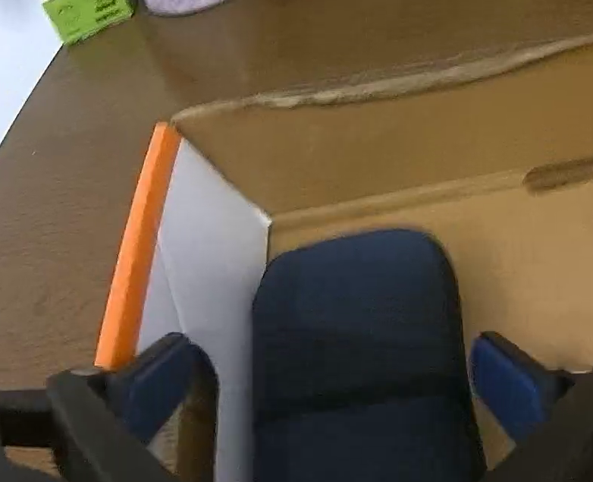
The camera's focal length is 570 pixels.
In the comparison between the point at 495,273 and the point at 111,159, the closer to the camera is the point at 495,273.
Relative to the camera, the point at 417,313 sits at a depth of 7.0 inches.
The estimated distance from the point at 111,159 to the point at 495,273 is 9.3 inches.
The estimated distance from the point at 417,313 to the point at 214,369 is 2.7 inches.
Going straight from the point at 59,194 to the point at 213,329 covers 7.5 inches.
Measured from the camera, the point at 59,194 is 12.9 inches away.
